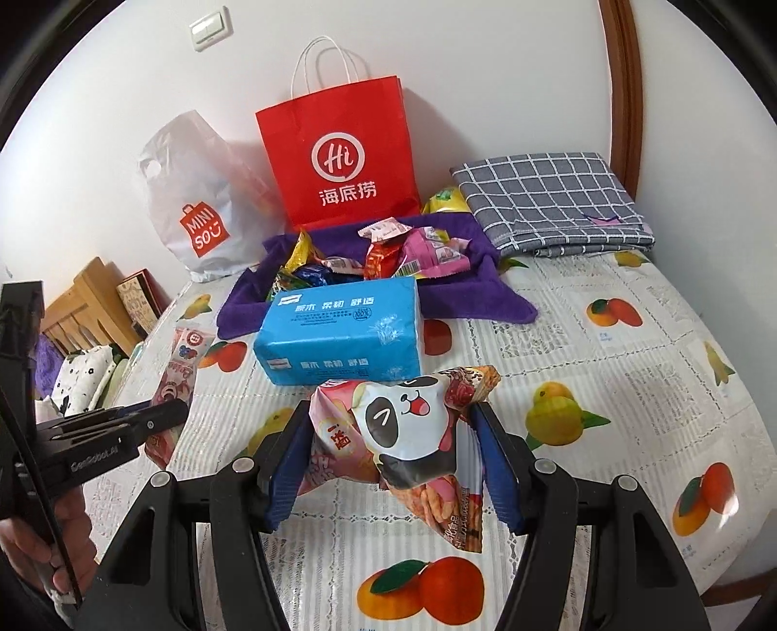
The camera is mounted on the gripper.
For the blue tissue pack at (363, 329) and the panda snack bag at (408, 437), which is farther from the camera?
The blue tissue pack.
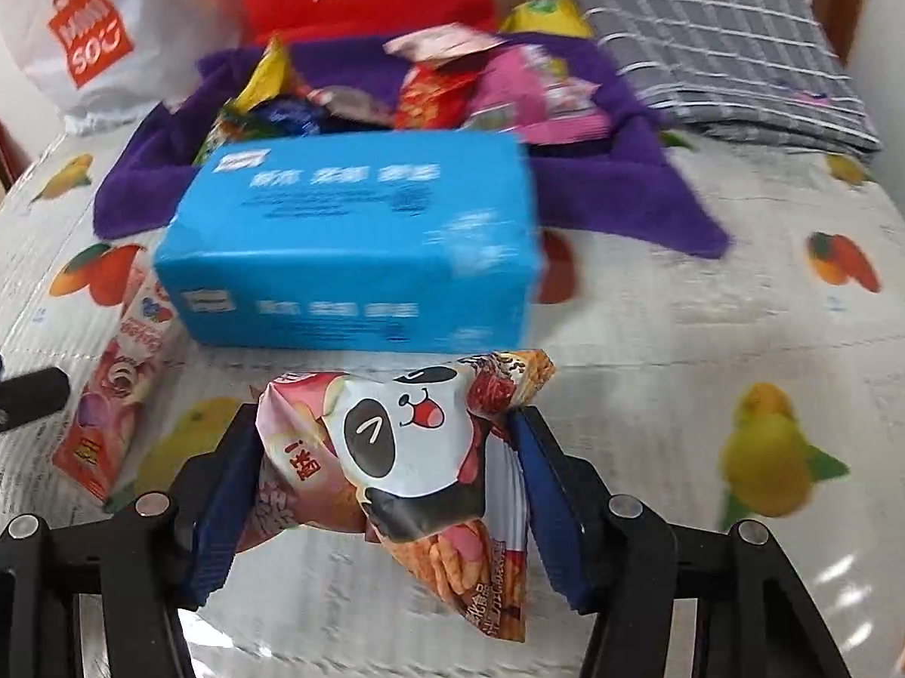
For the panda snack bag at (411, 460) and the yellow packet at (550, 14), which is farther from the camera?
The yellow packet.
